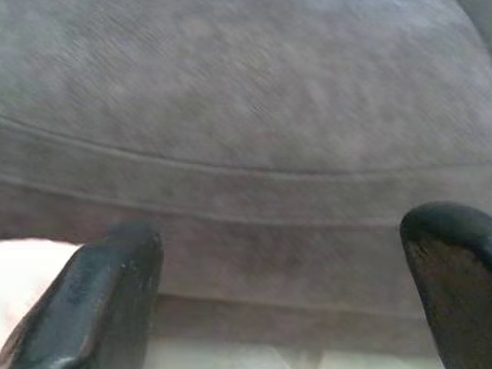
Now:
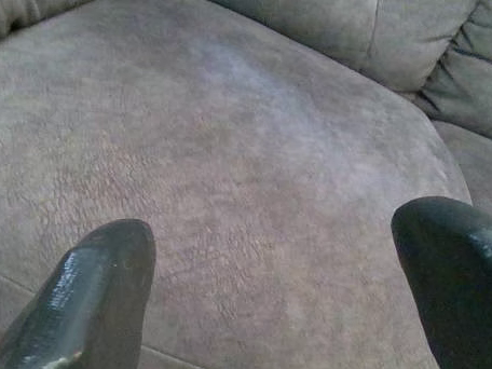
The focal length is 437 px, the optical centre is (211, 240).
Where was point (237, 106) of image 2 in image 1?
out of view
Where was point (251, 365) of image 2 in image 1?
[293, 153]
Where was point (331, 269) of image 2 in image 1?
[341, 52]
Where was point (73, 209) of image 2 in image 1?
[87, 52]
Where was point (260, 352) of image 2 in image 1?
[298, 138]
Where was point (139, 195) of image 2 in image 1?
[143, 27]
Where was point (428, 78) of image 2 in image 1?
out of view
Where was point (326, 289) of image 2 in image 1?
[341, 69]
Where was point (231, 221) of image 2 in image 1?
[235, 31]
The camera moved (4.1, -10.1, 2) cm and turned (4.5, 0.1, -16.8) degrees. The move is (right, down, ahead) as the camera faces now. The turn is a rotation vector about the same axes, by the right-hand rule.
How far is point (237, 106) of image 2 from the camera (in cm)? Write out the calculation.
In image 1: out of view, so can't triangulate
Depth ~ 37.3 cm
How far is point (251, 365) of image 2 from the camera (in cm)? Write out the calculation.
In image 1: (293, 153)
Lens distortion: small
Corrected for the turn = (293, 153) rotated by (-4.5, -0.1, 16.8) degrees = (308, 215)
Parallax in y = 215 - 365 = -150 px
Pixels from centre = 215 - 240 = -25 px
Depth = (focal length * move down - pixels from centre * move ahead) / parallax = (437 * (-10.1) - (-25) * 2) / (-150) = (-4413.7 - (-50)) / (-150) = -4363.7 / (-150) = 29.1 cm
